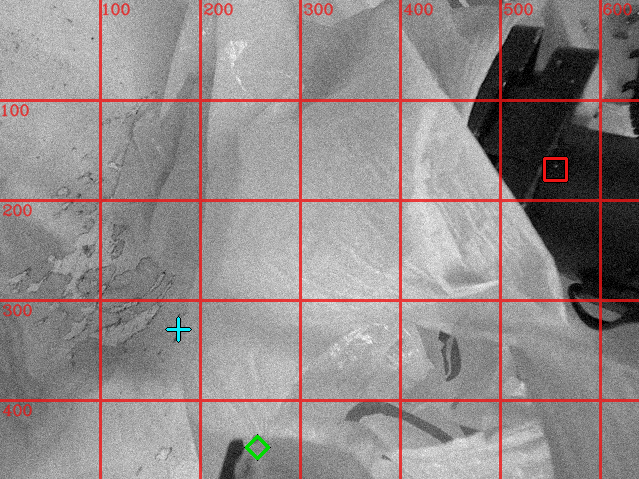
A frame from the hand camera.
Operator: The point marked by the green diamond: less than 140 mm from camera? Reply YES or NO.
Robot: YES
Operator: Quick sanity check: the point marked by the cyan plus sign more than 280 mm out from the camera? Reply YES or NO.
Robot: NO
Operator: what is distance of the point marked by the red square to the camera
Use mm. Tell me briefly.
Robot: About 136 mm.
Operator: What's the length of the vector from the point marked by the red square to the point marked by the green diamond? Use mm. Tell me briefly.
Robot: Roughly 121 mm.
